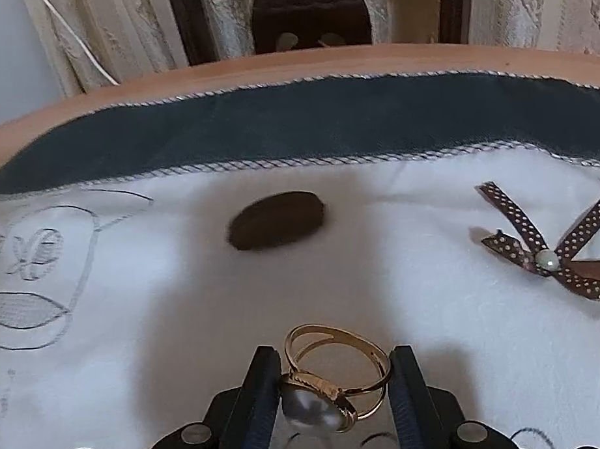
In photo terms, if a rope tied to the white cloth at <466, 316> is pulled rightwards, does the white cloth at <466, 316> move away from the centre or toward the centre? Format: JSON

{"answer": "away from the centre"}

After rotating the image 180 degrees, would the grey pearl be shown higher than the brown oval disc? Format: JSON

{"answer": "yes"}

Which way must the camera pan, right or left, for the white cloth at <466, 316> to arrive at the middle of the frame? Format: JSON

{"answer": "right"}

